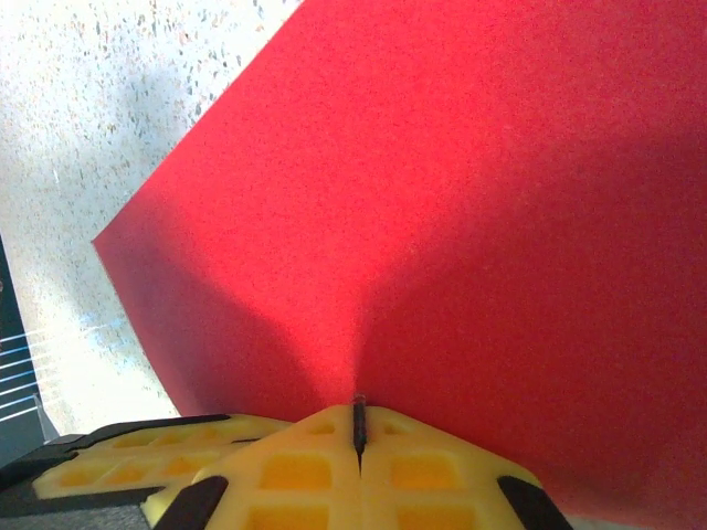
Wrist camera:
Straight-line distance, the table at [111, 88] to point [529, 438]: 0.196 m.
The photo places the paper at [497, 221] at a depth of 0.070 m.
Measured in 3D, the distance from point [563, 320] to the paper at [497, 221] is 0.018 m.
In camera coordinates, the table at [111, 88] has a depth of 0.177 m.
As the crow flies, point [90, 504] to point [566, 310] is 0.091 m.
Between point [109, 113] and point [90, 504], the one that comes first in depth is point [90, 504].
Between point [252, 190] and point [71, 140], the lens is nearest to point [252, 190].
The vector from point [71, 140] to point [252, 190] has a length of 0.178 m.
